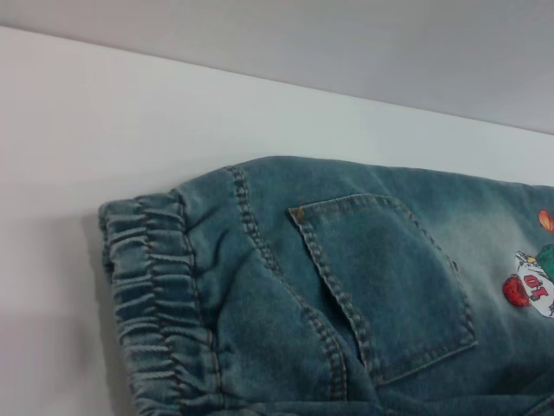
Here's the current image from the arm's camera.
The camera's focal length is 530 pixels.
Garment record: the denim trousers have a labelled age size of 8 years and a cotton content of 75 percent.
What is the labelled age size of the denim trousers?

The labelled age size of the denim trousers is 8 years.

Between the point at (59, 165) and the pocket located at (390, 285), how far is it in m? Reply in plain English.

Measured point to point, the pocket located at (390, 285) and the point at (59, 165) are 0.209 meters apart.

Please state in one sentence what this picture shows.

The picture shows a pair of blue denim trousers with an elasticated waist lying on a white surface.

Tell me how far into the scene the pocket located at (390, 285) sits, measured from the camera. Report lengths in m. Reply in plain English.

The pocket located at (390, 285) is at a depth of 0.336 meters.

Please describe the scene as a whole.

A blue denim garment with a gathered waistband, a stitched patch pocket and a faded area lies on a plain white surface. Part of a colourful decoration in red, white and green is visible at the right edge. A plain pale grey area extends behind the white surface.

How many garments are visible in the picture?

One garment.

